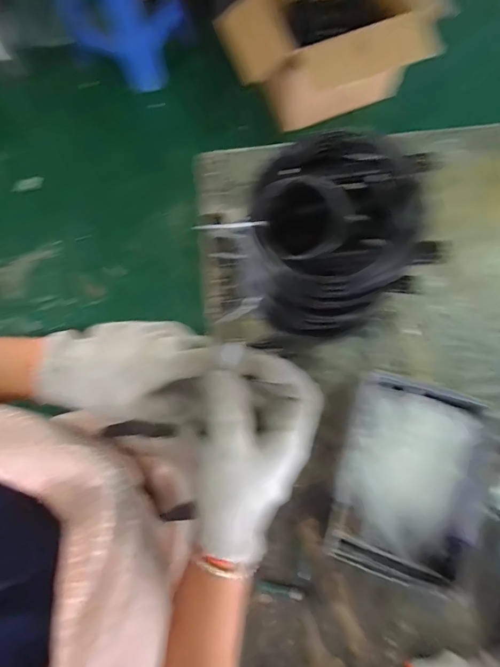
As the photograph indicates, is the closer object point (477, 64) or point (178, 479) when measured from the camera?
point (178, 479)

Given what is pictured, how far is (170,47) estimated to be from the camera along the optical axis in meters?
1.588

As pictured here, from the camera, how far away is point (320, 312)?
543 millimetres

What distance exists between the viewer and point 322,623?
0.514 metres

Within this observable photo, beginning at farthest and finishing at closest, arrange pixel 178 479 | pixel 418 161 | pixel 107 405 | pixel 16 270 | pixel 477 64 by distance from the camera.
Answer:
1. pixel 477 64
2. pixel 16 270
3. pixel 418 161
4. pixel 178 479
5. pixel 107 405

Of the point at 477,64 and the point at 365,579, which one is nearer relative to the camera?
the point at 365,579

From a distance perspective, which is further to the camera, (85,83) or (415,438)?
(85,83)

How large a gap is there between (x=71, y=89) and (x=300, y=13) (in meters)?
1.050

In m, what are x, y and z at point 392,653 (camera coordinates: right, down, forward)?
(0.198, 0.442, 0.512)

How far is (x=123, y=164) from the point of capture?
1.756 metres

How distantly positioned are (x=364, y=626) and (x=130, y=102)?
197.9cm

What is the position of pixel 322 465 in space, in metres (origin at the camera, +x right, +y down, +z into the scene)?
(0.109, 0.198, 0.558)

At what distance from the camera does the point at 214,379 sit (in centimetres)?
27.3

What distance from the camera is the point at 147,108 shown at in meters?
1.659

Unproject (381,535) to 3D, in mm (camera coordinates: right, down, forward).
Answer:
(185, 284, 521)

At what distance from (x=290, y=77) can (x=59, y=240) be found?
1066 mm

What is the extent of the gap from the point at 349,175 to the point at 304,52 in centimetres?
99.6

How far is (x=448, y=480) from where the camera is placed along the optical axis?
19.89 inches

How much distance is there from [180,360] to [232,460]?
83 mm

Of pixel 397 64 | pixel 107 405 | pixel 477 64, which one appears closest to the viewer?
pixel 107 405

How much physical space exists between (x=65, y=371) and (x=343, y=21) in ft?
5.578

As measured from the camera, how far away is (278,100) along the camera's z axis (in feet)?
4.281

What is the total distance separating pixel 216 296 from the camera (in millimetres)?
652
